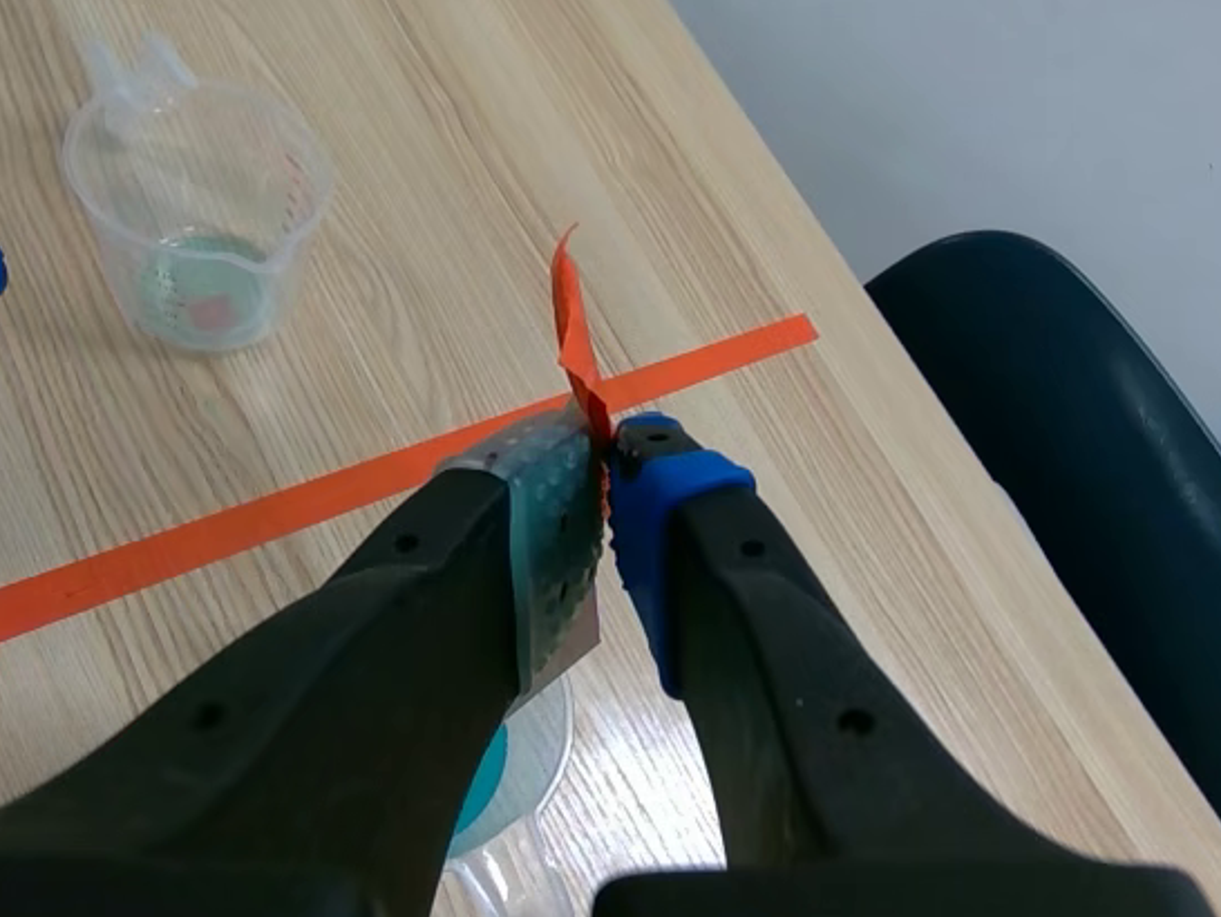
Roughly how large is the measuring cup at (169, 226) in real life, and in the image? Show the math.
Real span ≈ 11.0 cm
Endpoints: (134, 326), (220, 84)
Apparent span = √((220 − 134)² + (326 − 84)²) = 257 px
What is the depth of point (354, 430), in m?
0.41
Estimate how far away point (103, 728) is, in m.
0.32
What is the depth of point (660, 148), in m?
0.58
